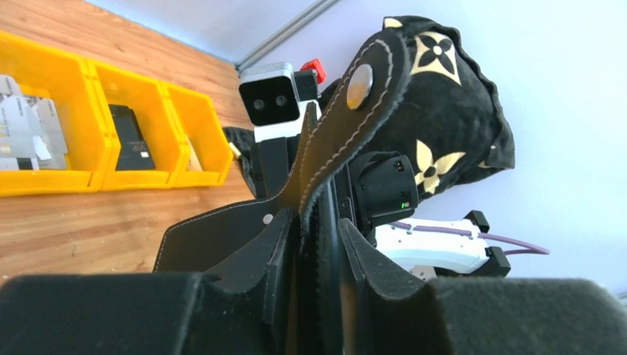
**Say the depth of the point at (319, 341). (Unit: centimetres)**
10.2 cm

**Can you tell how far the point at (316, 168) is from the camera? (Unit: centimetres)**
11.3 cm

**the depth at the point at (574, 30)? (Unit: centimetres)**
70.5 cm

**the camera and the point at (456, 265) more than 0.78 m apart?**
nope

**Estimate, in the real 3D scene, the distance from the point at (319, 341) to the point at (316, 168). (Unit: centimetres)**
5.7 cm

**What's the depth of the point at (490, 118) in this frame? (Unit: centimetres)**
69.8 cm

